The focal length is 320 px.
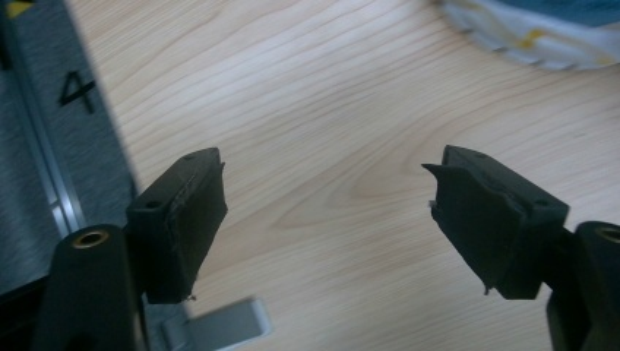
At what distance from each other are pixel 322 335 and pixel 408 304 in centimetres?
4.9

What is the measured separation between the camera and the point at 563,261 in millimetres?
67

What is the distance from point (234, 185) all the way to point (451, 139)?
12.0 centimetres

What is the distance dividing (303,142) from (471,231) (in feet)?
0.351

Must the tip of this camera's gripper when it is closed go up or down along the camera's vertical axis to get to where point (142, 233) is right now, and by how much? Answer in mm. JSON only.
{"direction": "down", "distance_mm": 18}

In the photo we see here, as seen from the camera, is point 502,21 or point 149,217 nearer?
point 149,217

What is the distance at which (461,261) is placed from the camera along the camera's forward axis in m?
0.160

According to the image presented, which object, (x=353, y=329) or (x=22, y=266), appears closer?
(x=353, y=329)

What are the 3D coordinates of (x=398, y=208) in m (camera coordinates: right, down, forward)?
(0.046, 0.017, 0.166)

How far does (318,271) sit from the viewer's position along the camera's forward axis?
0.173 m

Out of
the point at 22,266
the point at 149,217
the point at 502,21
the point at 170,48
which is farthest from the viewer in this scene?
the point at 22,266

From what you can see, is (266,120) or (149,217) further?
(266,120)

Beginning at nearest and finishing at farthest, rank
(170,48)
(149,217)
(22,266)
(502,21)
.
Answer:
(149,217) < (502,21) < (170,48) < (22,266)

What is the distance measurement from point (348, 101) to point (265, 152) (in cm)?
5.4

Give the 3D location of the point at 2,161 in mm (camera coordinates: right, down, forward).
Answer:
(-788, -36, 807)

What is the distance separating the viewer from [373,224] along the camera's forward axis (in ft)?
0.551

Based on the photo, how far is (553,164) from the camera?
15.3cm

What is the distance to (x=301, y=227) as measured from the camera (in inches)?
6.89

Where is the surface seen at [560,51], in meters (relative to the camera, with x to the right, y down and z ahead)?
(0.121, -0.060, 0.153)

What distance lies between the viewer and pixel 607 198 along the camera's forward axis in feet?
0.487

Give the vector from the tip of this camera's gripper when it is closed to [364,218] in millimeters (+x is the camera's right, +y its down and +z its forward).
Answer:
(24, 27, 61)

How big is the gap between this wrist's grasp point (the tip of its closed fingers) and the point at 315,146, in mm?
68

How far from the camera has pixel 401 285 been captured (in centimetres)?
16.5

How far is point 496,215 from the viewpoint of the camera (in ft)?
0.246

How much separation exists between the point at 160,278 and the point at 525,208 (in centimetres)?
8.6

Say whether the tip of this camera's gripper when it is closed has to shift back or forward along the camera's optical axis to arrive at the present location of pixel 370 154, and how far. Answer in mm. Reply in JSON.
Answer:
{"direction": "forward", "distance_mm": 61}

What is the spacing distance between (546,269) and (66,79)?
959 mm
